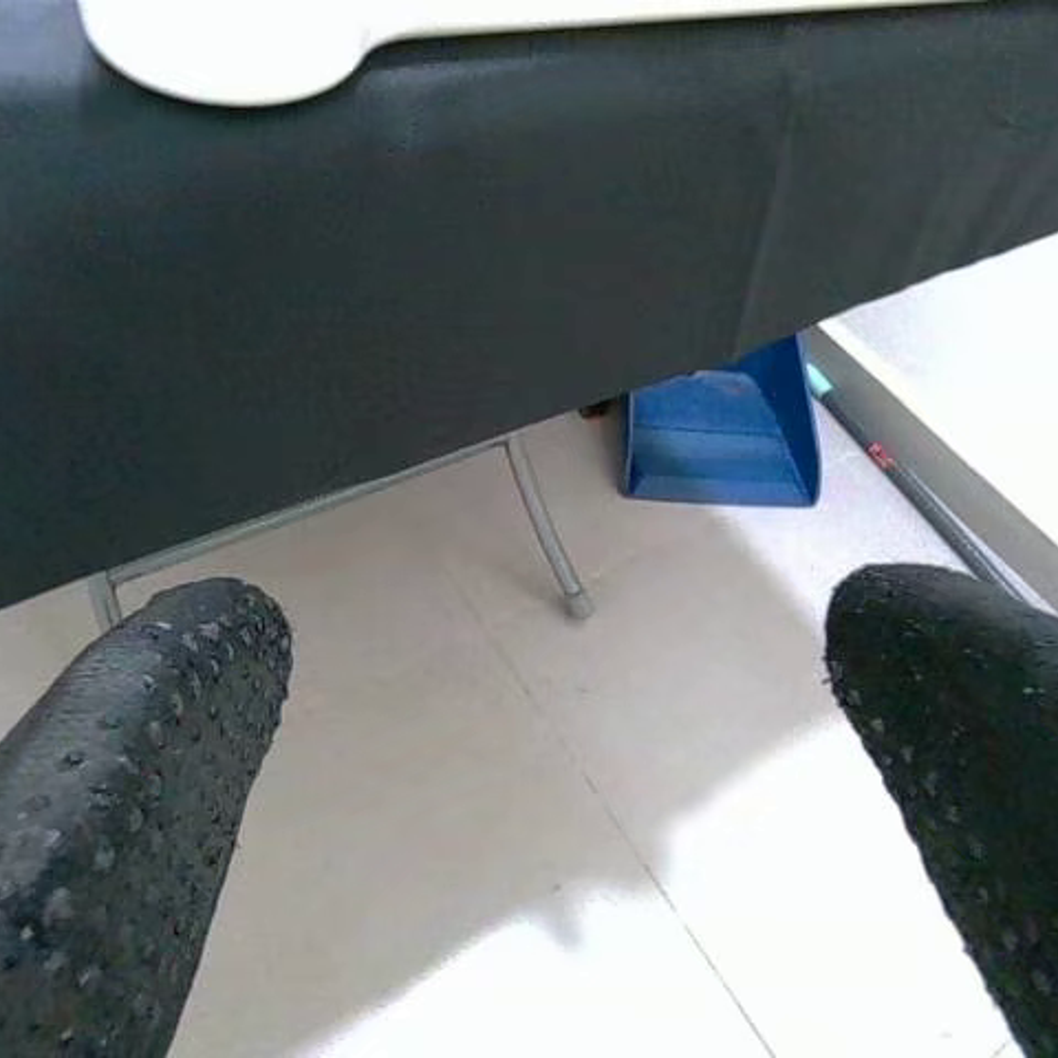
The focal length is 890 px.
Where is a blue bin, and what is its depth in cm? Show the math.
Pixel: (724, 428)
Opposite edges: (620, 426), (814, 420)
Span in the image = √((814 − 620)² + (426 − 420)²) = 194 px
Physical span ≈ 21.0 cm
Depth = focal length × physical span / span in the image = 890 × 21.0 / 194 = 96.3 cm
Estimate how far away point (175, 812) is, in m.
0.070
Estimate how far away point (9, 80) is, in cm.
19.3
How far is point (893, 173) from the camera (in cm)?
36.1
